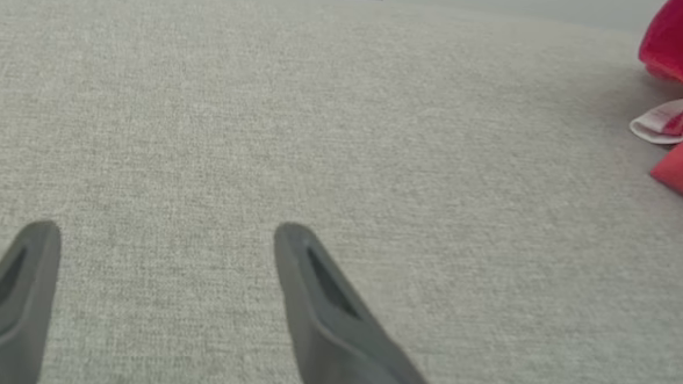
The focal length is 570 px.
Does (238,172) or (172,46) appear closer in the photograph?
(238,172)

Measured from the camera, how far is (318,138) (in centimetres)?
24.1

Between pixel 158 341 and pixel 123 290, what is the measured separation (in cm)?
2.0

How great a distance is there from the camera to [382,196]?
0.223 m

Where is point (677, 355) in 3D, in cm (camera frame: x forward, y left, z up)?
(20.5, -10.1, -5.1)

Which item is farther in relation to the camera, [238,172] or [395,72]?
[395,72]

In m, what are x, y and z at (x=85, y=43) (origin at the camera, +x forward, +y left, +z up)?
(0.260, 0.123, 0.074)

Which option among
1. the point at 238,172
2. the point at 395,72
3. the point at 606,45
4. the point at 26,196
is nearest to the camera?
the point at 26,196

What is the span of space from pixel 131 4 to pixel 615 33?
313mm

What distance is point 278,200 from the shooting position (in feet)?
0.677

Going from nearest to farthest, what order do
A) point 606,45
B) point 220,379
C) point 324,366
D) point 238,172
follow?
point 324,366 → point 220,379 → point 238,172 → point 606,45

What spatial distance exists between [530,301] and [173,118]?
0.471 ft

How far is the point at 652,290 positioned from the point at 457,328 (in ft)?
0.259

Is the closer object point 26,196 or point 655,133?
point 26,196

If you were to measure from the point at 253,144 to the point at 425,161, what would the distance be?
2.75 inches

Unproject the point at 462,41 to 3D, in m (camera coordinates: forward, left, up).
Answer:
(0.358, -0.067, 0.087)

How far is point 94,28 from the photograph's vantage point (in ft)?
0.900

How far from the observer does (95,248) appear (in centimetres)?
16.8

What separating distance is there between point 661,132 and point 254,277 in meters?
0.219

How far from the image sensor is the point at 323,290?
0.300 ft

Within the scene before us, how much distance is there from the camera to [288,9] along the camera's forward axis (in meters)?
0.346

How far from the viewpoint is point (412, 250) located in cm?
20.6

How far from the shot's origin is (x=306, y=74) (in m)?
0.282
